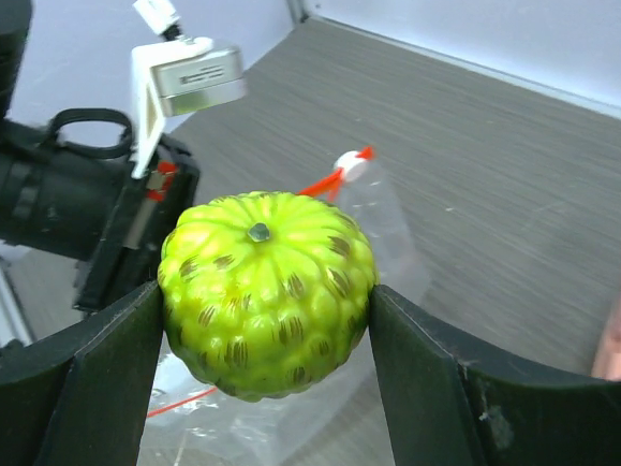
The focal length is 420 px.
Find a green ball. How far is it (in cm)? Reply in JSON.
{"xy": [267, 291], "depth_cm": 12.1}
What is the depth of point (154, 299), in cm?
13.4
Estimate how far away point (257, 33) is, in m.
0.814
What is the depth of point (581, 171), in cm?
46.2
